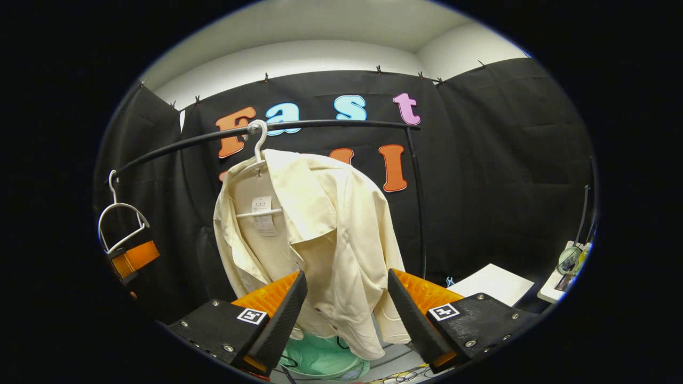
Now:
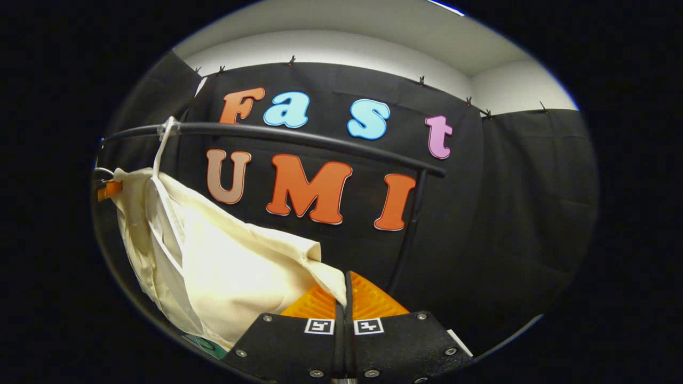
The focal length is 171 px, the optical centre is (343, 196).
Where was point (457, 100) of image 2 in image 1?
[411, 77]
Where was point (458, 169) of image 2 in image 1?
[432, 129]
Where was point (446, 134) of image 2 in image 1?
[412, 106]
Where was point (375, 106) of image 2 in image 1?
[352, 99]
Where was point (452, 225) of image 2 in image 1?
[444, 173]
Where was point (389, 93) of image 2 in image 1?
[358, 86]
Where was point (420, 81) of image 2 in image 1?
[378, 70]
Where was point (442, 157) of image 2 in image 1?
[415, 123]
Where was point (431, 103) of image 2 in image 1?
[393, 85]
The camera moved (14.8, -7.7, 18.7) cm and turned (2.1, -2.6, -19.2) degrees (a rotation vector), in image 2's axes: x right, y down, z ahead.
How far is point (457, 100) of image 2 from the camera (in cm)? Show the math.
In image 1: (411, 77)
Lens distortion: too large to triangulate
Depth ≈ 77.4 cm
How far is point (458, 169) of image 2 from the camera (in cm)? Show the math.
In image 1: (432, 129)
Lens distortion: too large to triangulate
Depth ≈ 78.2 cm
